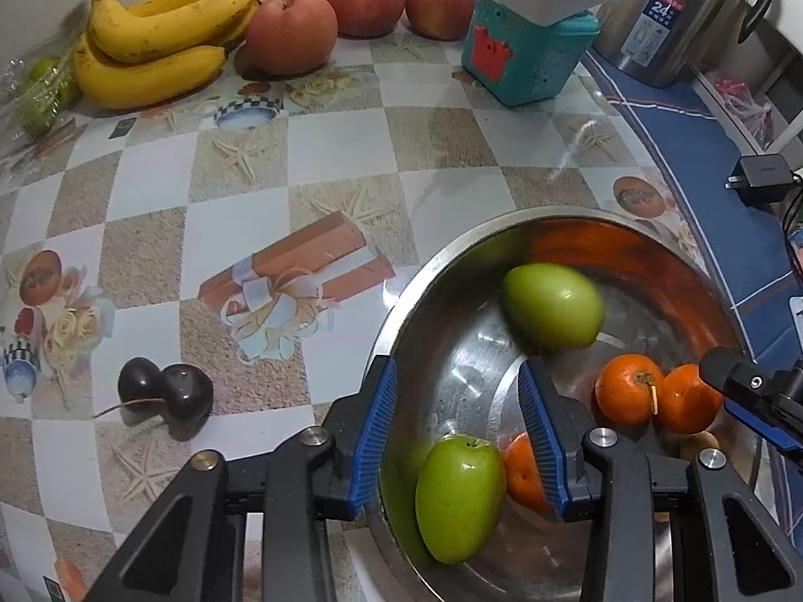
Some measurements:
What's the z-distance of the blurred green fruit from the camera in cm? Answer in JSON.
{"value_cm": 17.3}
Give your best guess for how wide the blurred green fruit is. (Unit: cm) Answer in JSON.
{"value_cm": 5.1}
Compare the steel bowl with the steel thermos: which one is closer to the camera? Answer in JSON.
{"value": "steel bowl"}
